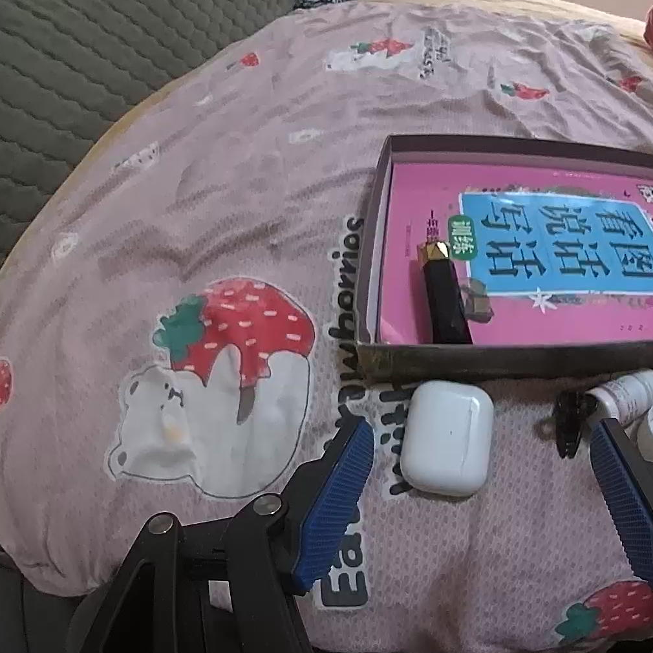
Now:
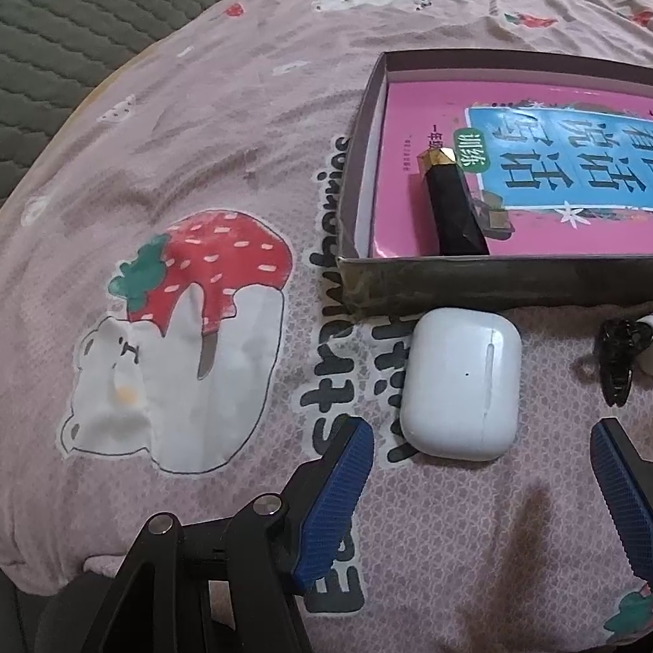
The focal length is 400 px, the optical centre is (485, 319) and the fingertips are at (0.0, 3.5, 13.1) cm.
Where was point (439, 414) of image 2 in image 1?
[429, 460]
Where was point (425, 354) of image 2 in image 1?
[419, 415]
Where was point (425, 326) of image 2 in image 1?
[420, 394]
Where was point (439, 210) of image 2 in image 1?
[434, 304]
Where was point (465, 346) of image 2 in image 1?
[450, 411]
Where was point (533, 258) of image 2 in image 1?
[504, 347]
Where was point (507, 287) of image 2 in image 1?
[484, 365]
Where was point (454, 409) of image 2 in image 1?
[440, 457]
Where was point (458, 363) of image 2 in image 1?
[444, 423]
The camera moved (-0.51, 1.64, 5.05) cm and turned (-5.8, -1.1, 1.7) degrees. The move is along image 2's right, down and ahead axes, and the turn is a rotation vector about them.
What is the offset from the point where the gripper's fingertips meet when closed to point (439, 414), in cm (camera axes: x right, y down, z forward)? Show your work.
In image 1: (429, 460)
Lens distortion: small
Corrected for the turn = (429, 460) rotated by (5.8, 1.1, -1.7) degrees = (442, 417)
Shift in x = 442 - 439 = 3 px, too small to triangulate
Estimated depth: about 13.9 cm
Right of the camera = (x - centre x) * depth / focal length = (439 - 485) * 13.9 / 400 = -1.6 cm
Down from the camera = (y - centre y) * depth / focal length = (414 - 319) * 13.9 / 400 = 3.3 cm
Offset = (right, down, depth) - fingertips = (-1.6, 3.3, 13.9) - (0.0, 3.5, 13.1) = (-1.6, -0.2, 0.8) cm
Between the fingers? maybe
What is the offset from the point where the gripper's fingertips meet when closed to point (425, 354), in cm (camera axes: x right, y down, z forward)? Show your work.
In image 1: (419, 415)
Lens distortion: too large to triangulate
Estimated depth: about 14.8 cm
Right of the camera = (x - centre x) * depth / focal length = (425 - 485) * 14.8 / 400 = -2.2 cm
Down from the camera = (y - centre y) * depth / focal length = (354 - 319) * 14.8 / 400 = 1.3 cm
Offset = (right, down, depth) - fingertips = (-2.2, 1.3, 14.8) - (0.0, 3.5, 13.1) = (-2.2, -2.2, 1.7) cm
Between the fingers? no
